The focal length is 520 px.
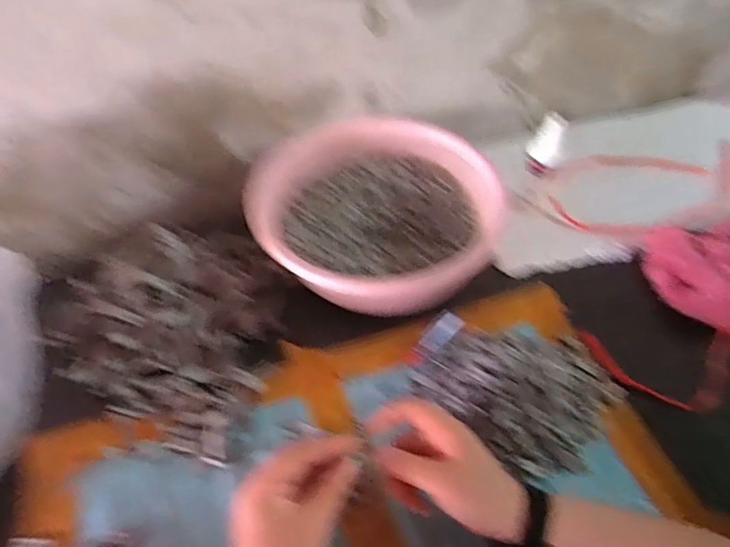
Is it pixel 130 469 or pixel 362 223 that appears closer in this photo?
pixel 130 469

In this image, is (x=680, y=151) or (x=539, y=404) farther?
(x=680, y=151)

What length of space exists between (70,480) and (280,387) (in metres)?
0.196

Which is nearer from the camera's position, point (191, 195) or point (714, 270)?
point (714, 270)

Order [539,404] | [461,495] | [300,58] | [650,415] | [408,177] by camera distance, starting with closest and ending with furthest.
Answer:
[461,495] < [539,404] < [650,415] < [300,58] < [408,177]

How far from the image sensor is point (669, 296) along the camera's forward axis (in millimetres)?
563

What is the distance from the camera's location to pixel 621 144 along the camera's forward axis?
2.598 feet

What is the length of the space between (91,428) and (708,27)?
31.96 inches

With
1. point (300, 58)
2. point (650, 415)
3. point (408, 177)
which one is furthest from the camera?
point (408, 177)

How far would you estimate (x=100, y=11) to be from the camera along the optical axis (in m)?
0.499

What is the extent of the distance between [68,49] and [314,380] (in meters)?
0.400

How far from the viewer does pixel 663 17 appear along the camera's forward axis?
567 mm

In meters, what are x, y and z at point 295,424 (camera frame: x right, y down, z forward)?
(-0.066, 0.144, 0.497)

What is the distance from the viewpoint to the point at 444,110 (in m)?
0.677

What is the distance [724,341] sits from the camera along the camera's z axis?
539mm

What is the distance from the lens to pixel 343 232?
23.90 inches

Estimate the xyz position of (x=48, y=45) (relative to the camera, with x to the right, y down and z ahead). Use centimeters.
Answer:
(-29.6, -21.5, 50.3)

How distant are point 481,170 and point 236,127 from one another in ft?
0.964

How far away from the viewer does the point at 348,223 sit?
613mm

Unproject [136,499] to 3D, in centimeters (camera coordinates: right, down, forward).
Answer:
(-19.8, 19.7, 46.3)

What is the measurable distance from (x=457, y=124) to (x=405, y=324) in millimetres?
293

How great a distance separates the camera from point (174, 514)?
45.3 cm

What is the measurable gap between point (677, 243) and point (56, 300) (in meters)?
0.689
